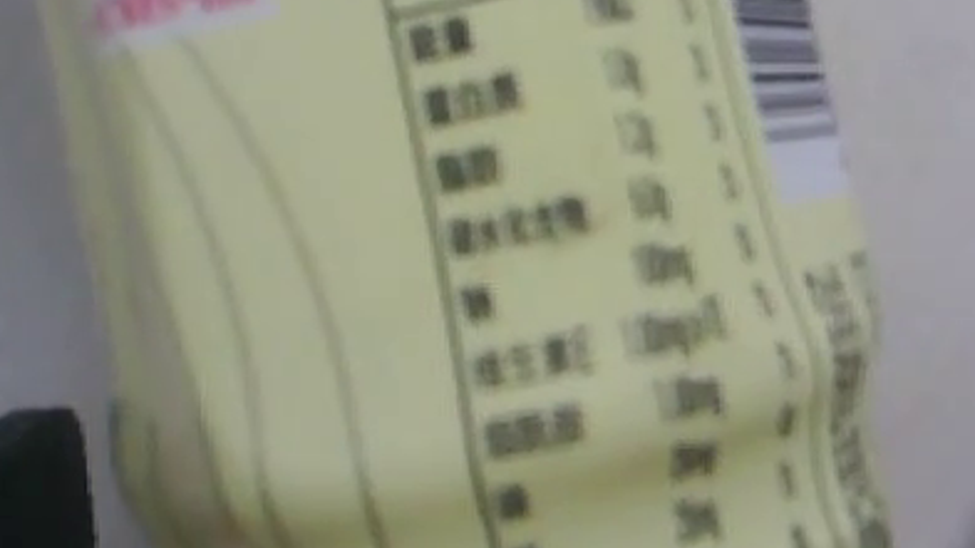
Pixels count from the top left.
**Question:** How far to the left or right of where the gripper is pointing is the yellow bottle seen at [452, 266]?
**Answer:** Left: 9 mm

**Question:** How much should the hand move up or down, in its own frame, to line up with the yellow bottle seen at [452, 266]?
**Answer:** Up: 42 mm

